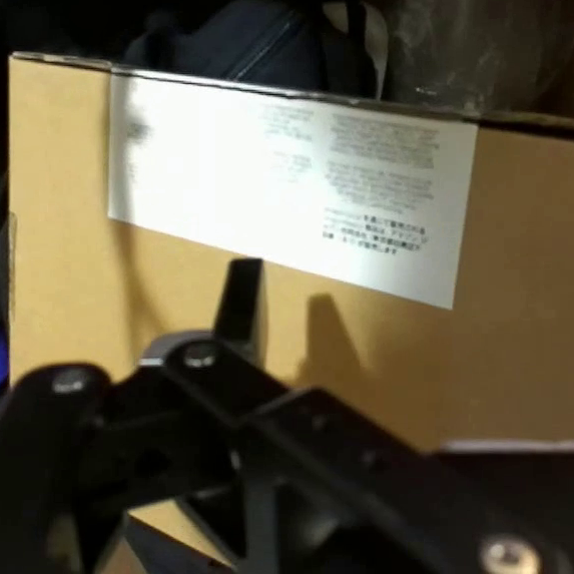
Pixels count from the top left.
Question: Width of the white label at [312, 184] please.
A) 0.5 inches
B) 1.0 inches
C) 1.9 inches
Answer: C)

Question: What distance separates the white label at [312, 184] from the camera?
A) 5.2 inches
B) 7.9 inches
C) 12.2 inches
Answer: B)

